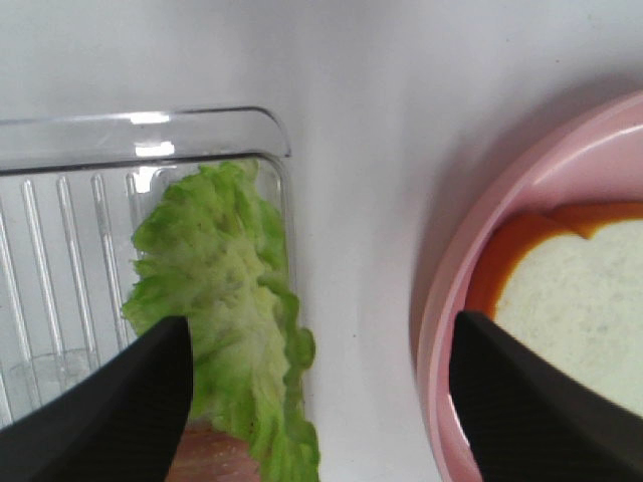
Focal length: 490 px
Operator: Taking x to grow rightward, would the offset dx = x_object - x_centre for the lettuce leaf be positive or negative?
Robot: negative
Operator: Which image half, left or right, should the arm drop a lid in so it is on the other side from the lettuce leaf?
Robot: right
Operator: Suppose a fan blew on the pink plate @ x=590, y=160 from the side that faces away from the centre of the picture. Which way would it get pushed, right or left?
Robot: left
